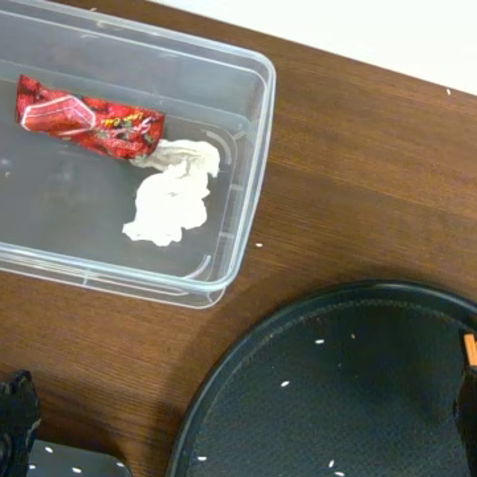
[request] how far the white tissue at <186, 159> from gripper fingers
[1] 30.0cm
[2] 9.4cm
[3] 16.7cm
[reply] 1
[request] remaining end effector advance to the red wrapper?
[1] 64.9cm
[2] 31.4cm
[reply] 2
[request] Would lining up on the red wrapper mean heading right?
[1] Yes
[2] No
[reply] 2
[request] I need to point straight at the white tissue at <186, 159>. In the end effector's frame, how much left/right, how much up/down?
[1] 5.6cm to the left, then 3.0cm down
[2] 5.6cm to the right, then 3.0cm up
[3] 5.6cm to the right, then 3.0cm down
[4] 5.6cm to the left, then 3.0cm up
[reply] 1
